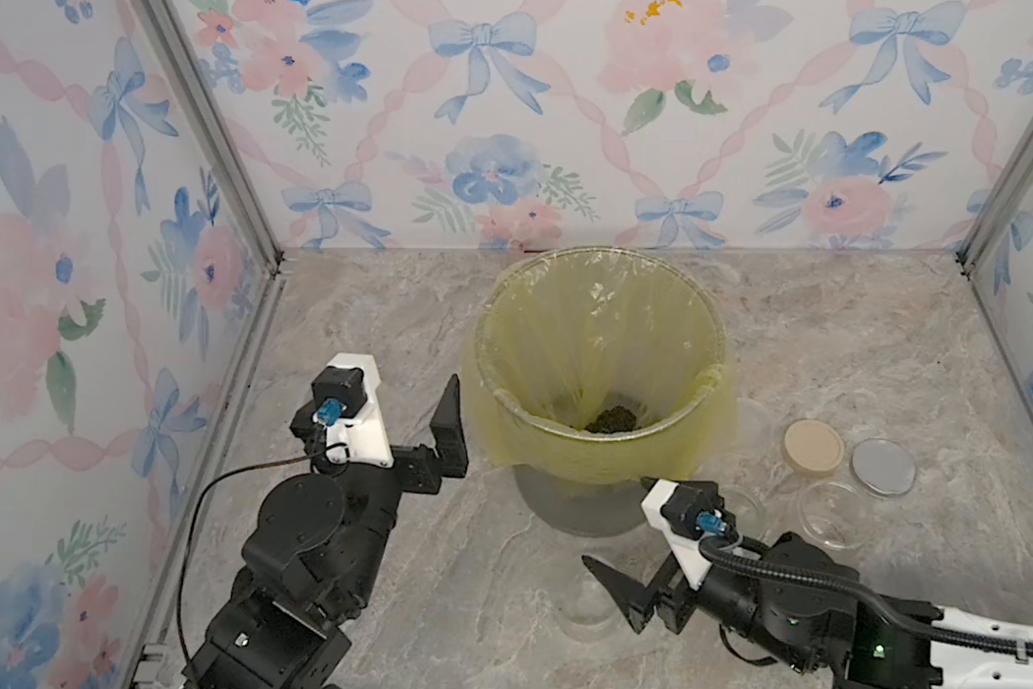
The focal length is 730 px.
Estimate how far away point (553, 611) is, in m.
0.880
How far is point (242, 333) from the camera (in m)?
1.196
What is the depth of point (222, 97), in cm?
103.7
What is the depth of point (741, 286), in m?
1.197
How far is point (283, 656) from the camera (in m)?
0.495
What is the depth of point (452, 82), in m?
1.028
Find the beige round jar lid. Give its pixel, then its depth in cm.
(811, 445), 99.2 cm
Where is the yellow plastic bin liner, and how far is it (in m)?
(627, 347), 0.896 m
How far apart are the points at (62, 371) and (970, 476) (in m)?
1.094
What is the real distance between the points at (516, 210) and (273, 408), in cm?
48.1
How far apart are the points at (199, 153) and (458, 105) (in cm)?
38.3
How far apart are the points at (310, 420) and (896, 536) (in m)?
0.723
